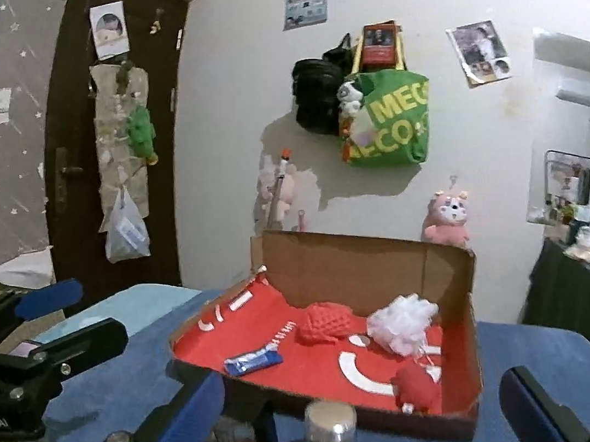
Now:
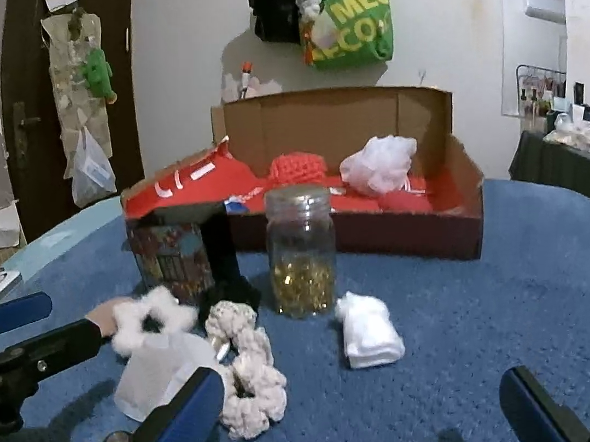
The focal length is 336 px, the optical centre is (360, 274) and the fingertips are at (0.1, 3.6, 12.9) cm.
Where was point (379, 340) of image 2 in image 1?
out of view
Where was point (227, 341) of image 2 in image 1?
out of view
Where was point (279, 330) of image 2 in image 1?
out of view
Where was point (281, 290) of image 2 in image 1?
out of view
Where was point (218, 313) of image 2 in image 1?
out of view
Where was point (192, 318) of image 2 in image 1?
out of view
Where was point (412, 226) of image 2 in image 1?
[419, 421]
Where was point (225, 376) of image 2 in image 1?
out of view
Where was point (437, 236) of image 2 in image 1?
[438, 428]
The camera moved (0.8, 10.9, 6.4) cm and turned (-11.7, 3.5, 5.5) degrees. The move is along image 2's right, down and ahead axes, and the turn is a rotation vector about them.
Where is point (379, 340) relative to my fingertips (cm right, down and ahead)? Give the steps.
In image 1: out of view, so can't triangulate
Depth by eye ≈ 16.7 cm
Right of the camera = (x − centre x) × depth ÷ focal length = (379 − 360) × 16.7 ÷ 336 = 0.9 cm
Down from the camera = (y − centre y) × depth ÷ focal length = (340 − 274) × 16.7 ÷ 336 = 3.3 cm
From the fingertips = (right, down, depth) − fingertips = (0.9, 3.3, 16.7) − (0.1, 3.6, 12.9) = (0.8, -0.3, 3.8) cm
Between the fingers? no
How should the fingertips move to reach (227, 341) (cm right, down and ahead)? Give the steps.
In image 1: out of view, so can't triangulate
Depth by eye ≈ 17.6 cm
Right of the camera ≈ -7.5 cm
Down from the camera ≈ 3.8 cm
From the fingertips = (right, down, depth) − fingertips = (-7.5, 3.8, 17.6) − (0.1, 3.6, 12.9) = (-7.6, 0.2, 4.7) cm
Between the fingers? no
